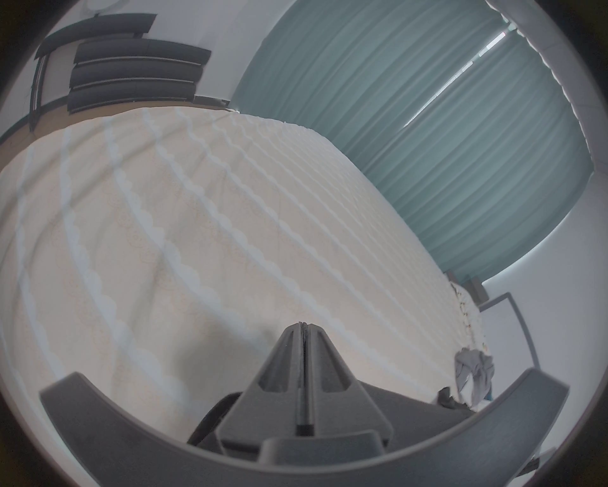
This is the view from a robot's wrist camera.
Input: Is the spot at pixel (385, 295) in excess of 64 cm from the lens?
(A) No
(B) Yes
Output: A
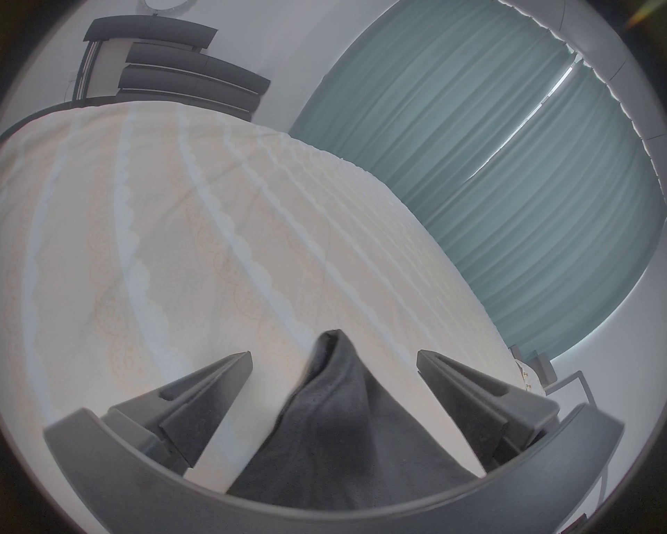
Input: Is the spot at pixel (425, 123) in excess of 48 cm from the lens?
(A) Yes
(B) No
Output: A
